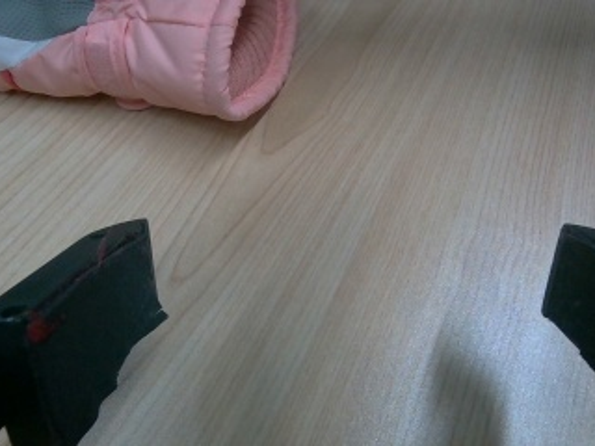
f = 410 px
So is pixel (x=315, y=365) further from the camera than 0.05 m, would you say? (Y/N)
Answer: Y
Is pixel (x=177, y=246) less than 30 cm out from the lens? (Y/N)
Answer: Y
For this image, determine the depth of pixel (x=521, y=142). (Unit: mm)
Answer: 154 mm
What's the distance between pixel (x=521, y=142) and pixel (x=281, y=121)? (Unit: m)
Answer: 0.095 m
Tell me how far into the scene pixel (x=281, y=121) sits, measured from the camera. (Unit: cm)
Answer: 16.5 cm
